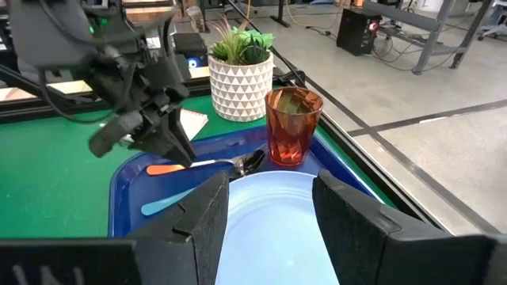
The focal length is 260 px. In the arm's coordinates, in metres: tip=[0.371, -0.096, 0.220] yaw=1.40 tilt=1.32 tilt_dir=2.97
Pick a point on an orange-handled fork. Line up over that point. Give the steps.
Orange-handled fork: at (168, 168)
Going straight down, the gripper lands: below the picture
Error right in the picture ~ -0.150 m
Error up in the picture ~ 0.246 m
Picture right, in the arm's axes = (cos(yaw), sin(yaw)) = (cos(1.40), sin(1.40)) = (0.170, 0.985)
Picture up, in the arm's axes = (-sin(yaw), cos(yaw)) = (-0.985, 0.170)
Move = error right * picture right + error up * picture up = -0.150 * (0.170, 0.985) + 0.246 * (-0.985, 0.170) = (-0.268, -0.106) m
Target = tip + move = (0.371, -0.096) + (-0.268, -0.106) = (0.103, -0.202) m
Length of the move = sqrt((-0.268)**2 + (-0.106)**2) = 0.288 m
Lined up before moving (within 0.02 m)? 0.288 >= 0.02, so no
